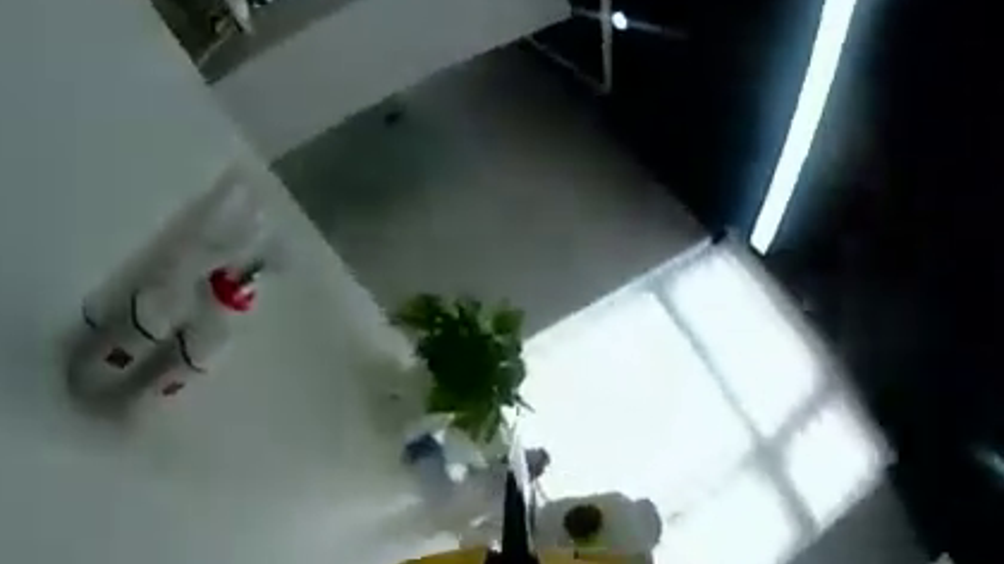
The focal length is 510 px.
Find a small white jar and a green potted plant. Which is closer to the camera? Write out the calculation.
Small white jar: at (598, 526), depth ≈ 26.9 cm
Green potted plant: at (467, 362), depth ≈ 114.8 cm
Compare the depths: 26.9 < 114.8
Answer: small white jar
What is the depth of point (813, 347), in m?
2.423
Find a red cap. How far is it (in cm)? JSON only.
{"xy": [233, 290], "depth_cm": 30.8}
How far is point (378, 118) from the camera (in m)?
3.397
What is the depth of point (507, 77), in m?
3.452
